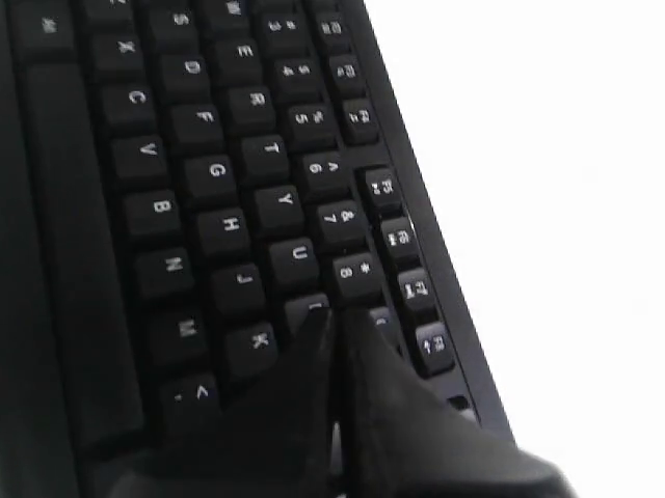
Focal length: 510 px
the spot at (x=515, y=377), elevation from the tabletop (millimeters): 0
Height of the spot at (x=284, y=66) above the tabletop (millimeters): 20
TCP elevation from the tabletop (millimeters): 57
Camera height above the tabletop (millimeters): 174
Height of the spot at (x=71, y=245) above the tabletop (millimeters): 17
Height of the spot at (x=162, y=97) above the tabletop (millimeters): 18
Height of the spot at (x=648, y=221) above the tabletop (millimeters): 0
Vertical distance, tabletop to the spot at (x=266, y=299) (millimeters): 19
